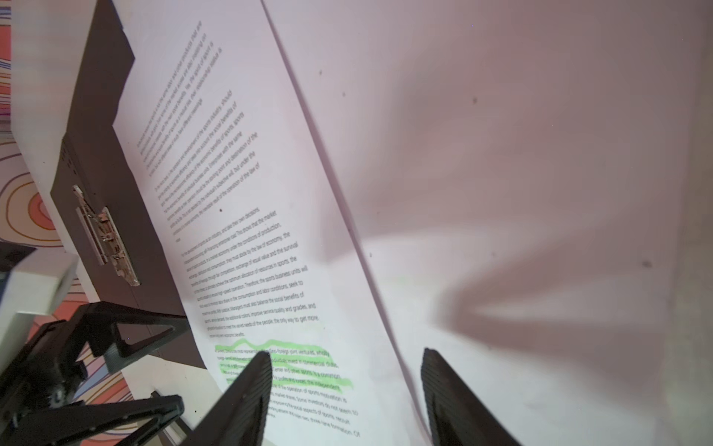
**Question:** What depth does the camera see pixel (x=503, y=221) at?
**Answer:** 0.083 metres

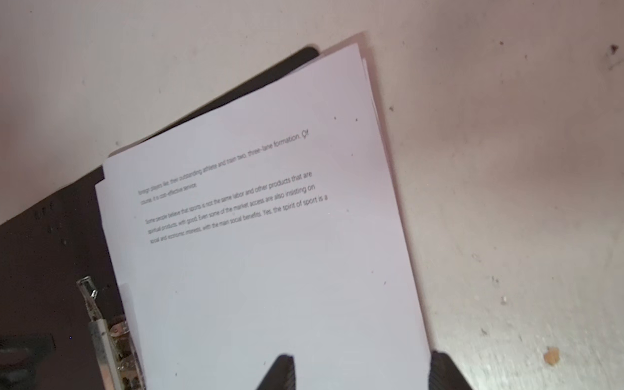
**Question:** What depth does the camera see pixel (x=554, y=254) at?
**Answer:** 0.121 metres

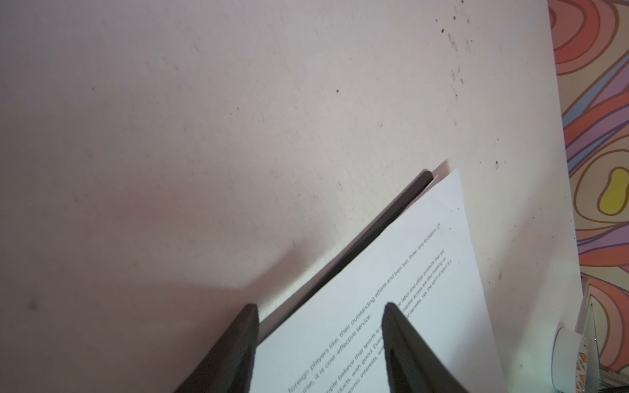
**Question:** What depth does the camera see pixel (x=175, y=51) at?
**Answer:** 0.081 metres

